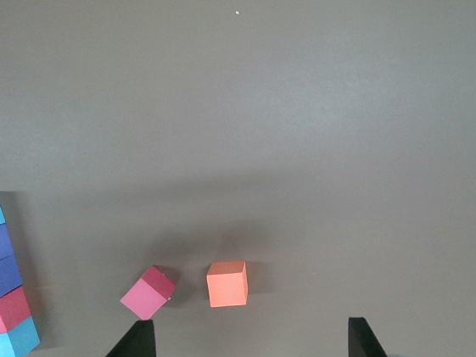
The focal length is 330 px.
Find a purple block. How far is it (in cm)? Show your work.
Pixel: (10, 276)
Opposite edges: (11, 256), (11, 291)
Size in the image = 291 - 256 = 35 px
Physical size ≈ 6.3 cm
Depth = focal length * physical size / size in the image = 330 * 6.3 / 35 = 59.4 cm
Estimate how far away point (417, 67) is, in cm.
54.4
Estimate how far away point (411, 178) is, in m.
0.583
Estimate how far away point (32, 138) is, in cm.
56.2
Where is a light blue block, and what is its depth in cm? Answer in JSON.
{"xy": [21, 339], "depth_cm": 59.9}
